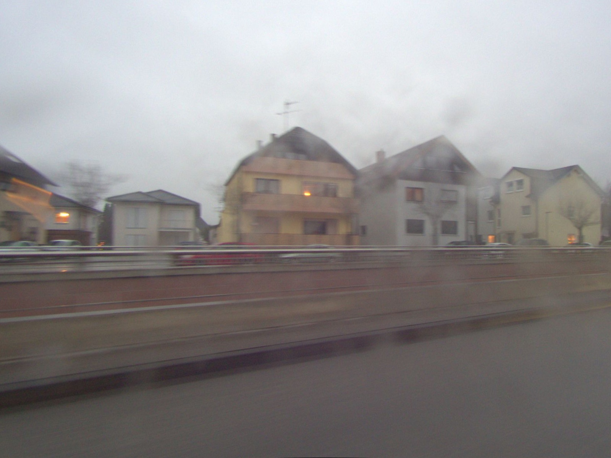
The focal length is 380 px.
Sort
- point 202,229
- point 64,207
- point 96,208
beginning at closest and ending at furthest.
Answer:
point 96,208, point 64,207, point 202,229

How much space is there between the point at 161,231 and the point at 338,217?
26.3 metres

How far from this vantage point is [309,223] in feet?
98.8

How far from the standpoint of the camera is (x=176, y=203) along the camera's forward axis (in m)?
47.6

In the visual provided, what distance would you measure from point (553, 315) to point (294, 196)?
22013 mm

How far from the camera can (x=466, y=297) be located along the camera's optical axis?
691 cm

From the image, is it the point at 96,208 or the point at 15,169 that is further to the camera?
the point at 15,169

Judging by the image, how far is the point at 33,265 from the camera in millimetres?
4129

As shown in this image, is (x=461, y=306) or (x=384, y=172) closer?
(x=461, y=306)

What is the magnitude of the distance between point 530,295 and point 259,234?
68.1 ft

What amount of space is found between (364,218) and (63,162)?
2751cm

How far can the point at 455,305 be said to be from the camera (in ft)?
21.6

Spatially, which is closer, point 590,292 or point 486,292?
point 486,292

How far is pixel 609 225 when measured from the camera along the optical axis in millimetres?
44829

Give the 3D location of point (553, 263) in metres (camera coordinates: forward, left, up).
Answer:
(8.72, -5.96, -0.81)

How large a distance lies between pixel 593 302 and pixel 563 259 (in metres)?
1.55

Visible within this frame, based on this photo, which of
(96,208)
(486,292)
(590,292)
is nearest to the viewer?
(486,292)

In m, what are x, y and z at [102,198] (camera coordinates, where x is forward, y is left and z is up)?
(15.07, 7.83, 1.13)

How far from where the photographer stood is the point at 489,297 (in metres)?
7.18

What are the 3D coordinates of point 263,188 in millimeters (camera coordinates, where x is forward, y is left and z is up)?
(28850, 3149, 2941)

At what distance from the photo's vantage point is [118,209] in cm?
4421

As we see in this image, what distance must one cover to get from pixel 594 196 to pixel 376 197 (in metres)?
26.4

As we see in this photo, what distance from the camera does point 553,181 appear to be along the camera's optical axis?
3833 cm
